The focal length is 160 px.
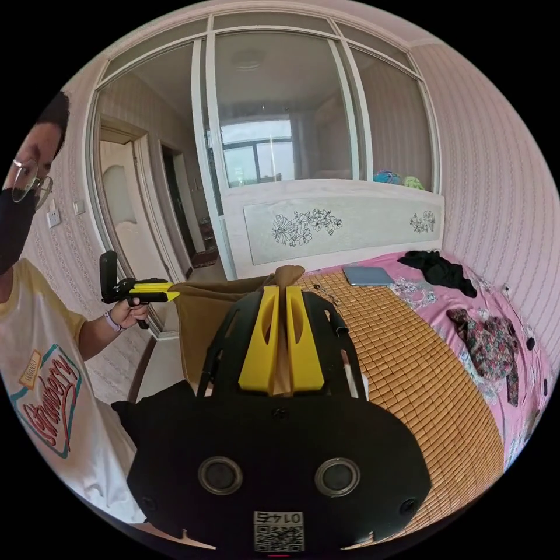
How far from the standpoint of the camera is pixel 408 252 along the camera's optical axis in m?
1.004

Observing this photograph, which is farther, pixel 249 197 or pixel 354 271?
pixel 354 271

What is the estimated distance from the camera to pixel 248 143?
70.4cm

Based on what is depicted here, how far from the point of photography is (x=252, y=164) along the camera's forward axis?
76.4cm

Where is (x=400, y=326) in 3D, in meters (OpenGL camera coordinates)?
(0.508, -0.170, -0.573)

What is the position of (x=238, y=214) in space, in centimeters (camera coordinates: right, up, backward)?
(-21.9, 37.1, -78.5)

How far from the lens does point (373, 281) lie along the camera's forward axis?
0.831 meters

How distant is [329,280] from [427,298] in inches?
22.51

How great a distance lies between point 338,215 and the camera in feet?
2.798

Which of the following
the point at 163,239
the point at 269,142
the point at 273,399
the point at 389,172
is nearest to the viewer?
the point at 273,399

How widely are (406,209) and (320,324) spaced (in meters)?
1.325

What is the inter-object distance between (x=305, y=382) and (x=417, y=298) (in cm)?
95.6

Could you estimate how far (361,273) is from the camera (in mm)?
898

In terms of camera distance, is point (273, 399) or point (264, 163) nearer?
point (273, 399)

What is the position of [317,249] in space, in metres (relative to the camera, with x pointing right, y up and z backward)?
(0.213, 0.214, -0.926)

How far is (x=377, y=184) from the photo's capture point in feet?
2.620

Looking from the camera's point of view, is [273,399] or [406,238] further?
[406,238]

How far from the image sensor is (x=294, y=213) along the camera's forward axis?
0.819 meters

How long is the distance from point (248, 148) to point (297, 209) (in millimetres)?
466

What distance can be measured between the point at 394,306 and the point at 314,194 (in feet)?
2.298

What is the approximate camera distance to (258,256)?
0.899m

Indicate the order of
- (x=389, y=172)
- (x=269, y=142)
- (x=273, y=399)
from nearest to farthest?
1. (x=273, y=399)
2. (x=269, y=142)
3. (x=389, y=172)

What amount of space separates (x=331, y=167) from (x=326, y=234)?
44.1 centimetres
